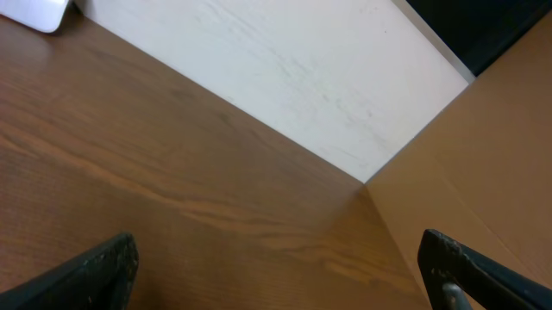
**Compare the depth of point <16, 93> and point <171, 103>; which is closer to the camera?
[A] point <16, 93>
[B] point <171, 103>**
A

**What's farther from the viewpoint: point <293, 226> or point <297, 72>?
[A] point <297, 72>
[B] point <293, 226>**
A

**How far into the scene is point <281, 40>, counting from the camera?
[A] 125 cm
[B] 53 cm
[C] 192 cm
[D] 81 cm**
B

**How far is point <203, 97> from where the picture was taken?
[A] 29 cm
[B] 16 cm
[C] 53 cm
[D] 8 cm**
C

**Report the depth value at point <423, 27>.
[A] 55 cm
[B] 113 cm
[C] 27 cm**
A

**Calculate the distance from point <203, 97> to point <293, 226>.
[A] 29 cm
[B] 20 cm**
A

